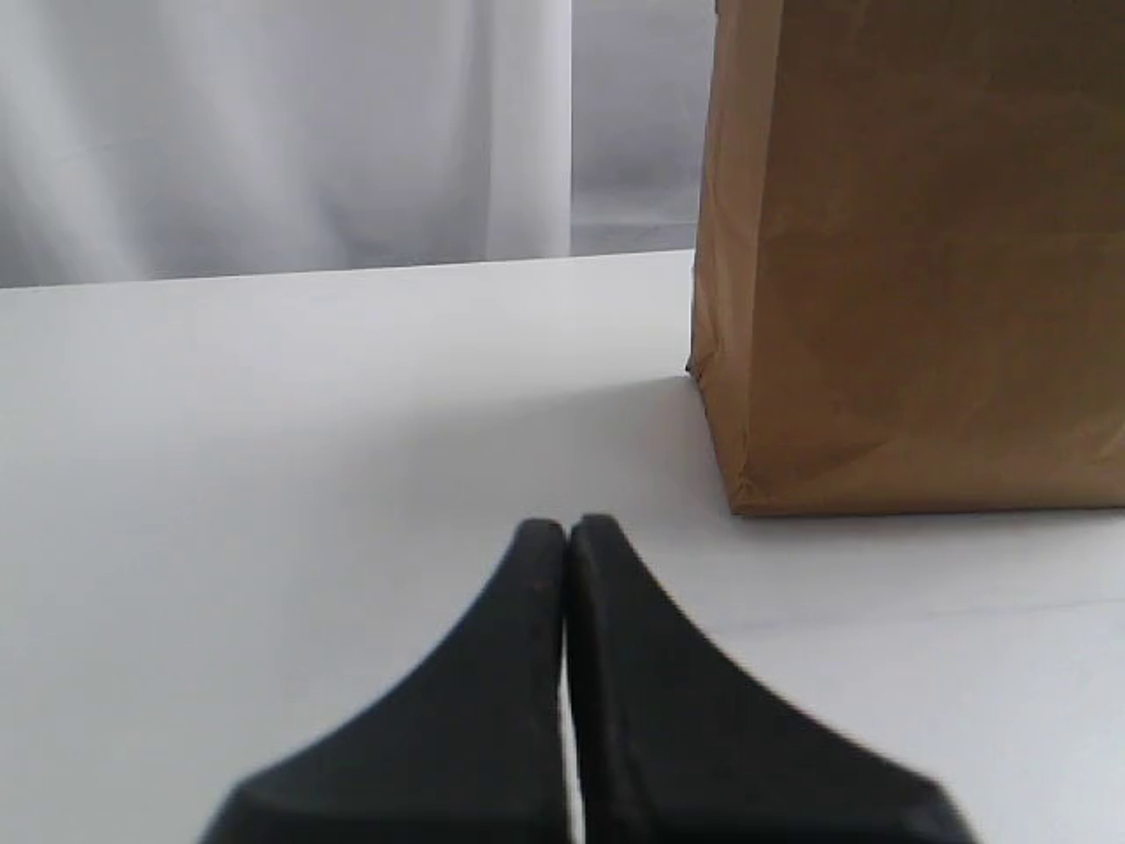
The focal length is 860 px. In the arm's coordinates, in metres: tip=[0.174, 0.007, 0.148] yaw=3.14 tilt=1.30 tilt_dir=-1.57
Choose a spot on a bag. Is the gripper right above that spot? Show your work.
Bag: at (914, 264)
Where the gripper would land: below the picture
Offset right in the picture ≈ 0.133 m
Offset up in the picture ≈ 0.215 m
Picture right, in the arm's axes = (cos(yaw), sin(yaw)) = (cos(3.14), sin(3.14)) = (-1.000, 0.002)
Picture up, in the arm's axes = (-sin(yaw), cos(yaw)) = (-0.002, -1.000)
Move = offset right × picture right + offset up × picture up = 0.133 × (-1.000, 0.002) + 0.215 × (-0.002, -1.000) = (-0.133, -0.215) m
Target = tip + move = (0.174, 0.007) + (-0.133, -0.215) = (0.041, -0.208) m
Length of the move = √((-0.133)² + (-0.215)²) = 0.253 m
Lined up (within 0.02 m)? 0.253 ≥ 0.02, so no
